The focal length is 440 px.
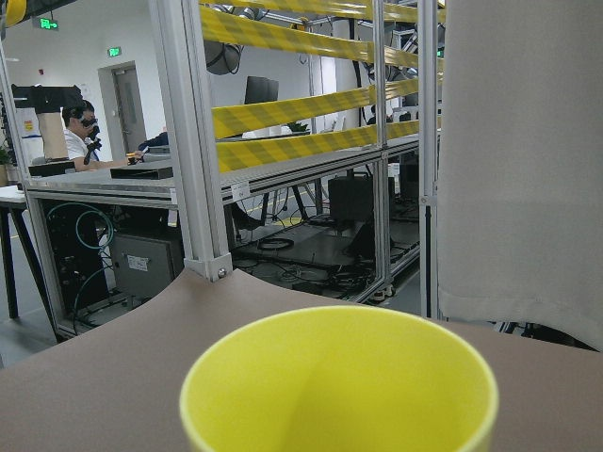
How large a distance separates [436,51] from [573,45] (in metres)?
0.242

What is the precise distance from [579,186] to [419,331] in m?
0.766

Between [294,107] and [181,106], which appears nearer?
[181,106]

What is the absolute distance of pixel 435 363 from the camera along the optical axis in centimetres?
13.8

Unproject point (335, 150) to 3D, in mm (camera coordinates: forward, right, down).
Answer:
(1932, 152, -343)

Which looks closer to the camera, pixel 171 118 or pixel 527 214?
pixel 171 118

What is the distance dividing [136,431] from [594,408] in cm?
25.1

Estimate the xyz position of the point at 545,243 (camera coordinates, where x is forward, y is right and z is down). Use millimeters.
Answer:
(811, 452, 29)

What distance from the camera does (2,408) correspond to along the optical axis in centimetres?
27.9

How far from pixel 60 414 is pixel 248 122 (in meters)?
1.259

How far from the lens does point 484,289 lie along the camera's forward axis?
0.867 m

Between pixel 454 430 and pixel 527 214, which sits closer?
pixel 454 430

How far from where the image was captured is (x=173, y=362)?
31.7cm

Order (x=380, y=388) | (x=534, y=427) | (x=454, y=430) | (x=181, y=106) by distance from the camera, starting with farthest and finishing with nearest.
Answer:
(x=181, y=106) > (x=534, y=427) > (x=380, y=388) > (x=454, y=430)

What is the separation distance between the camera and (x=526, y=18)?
73.7 cm

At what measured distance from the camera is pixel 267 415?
151mm

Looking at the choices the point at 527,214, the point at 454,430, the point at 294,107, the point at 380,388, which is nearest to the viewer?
the point at 454,430

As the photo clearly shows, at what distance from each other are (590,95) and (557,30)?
12.1 centimetres

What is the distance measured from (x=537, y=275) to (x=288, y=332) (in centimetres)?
81.5

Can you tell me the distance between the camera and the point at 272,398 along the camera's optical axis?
0.153 m

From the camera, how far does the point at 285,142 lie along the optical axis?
1.648 m

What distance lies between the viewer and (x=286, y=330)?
0.157 meters

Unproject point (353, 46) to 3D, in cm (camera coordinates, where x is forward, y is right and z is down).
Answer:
(199.1, 23.8, -82.6)
